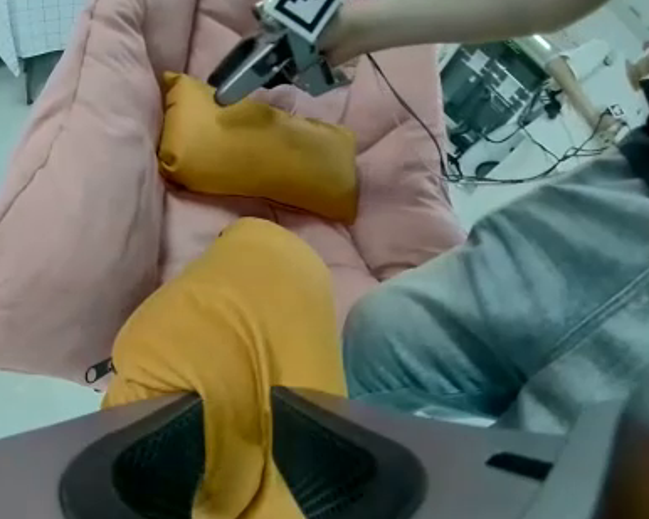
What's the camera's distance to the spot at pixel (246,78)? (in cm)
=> roughly 26.5cm
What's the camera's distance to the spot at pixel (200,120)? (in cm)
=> roughly 28.6cm
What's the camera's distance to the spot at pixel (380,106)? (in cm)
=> roughly 48.8cm
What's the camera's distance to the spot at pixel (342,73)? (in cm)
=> roughly 31.9cm
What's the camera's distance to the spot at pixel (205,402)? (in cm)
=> roughly 8.1cm
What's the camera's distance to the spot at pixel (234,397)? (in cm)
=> roughly 8.9cm
